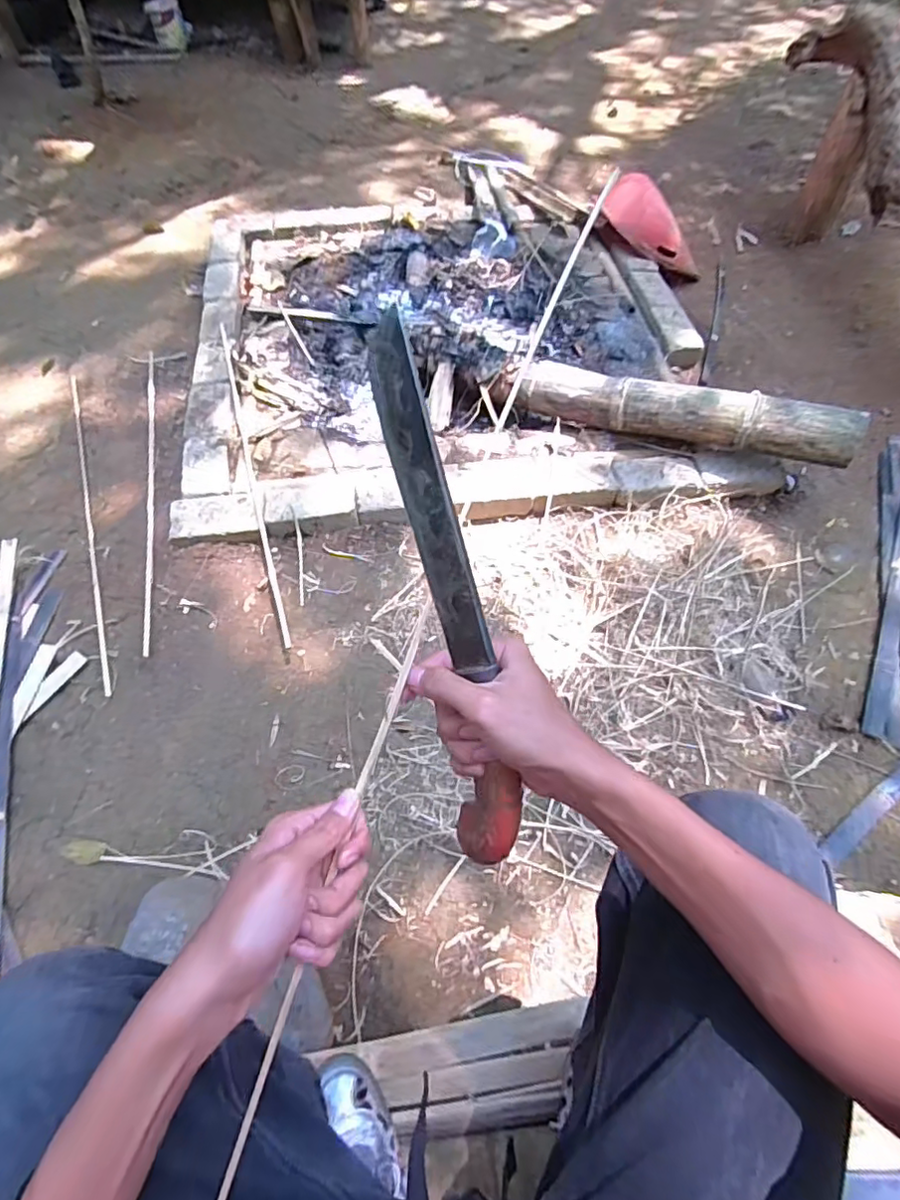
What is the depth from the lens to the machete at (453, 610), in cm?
35.6
